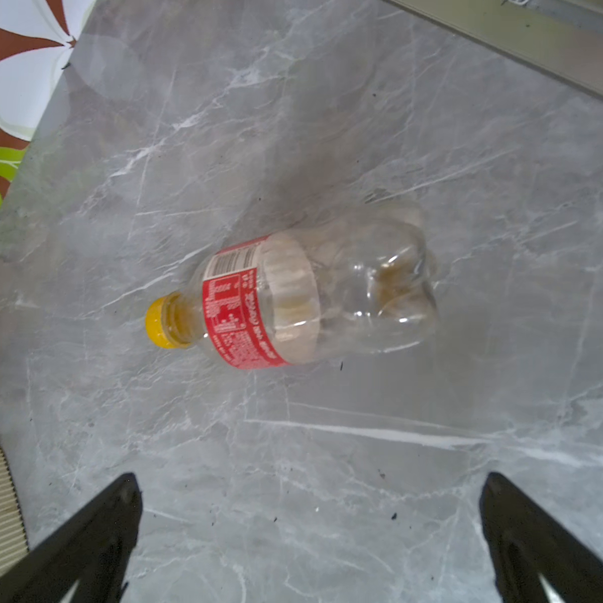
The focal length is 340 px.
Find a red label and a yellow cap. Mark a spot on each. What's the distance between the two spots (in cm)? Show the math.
Red label: pixel (232, 308), depth ~ 14.9 cm
Yellow cap: pixel (158, 308), depth ~ 19.2 cm
Offset across the image ~ 5.1 cm
Depth offset = 19.2 - 14.9 = 4.3 cm
Straight-line distance = sqrt(offset across the image**2 + depth offset**2) = sqrt(5.1**2 + 4.3**2) = 6.7 cm
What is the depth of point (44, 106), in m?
0.38
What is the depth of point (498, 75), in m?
0.17
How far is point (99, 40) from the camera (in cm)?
32.6
